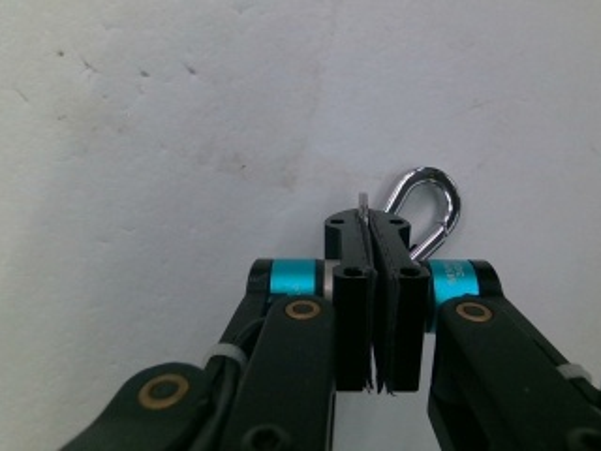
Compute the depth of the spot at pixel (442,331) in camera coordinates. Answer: It's about 7.1 cm away.
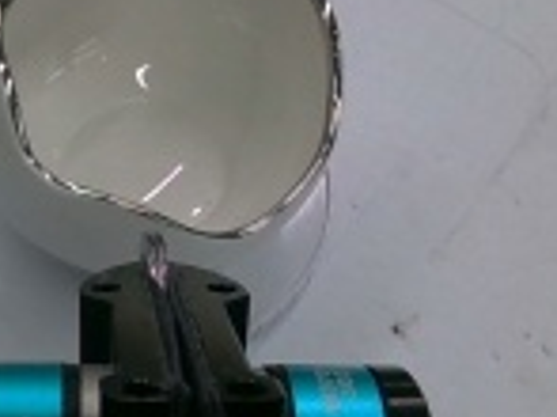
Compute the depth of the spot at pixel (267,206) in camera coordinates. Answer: It's about 30.9 cm away.
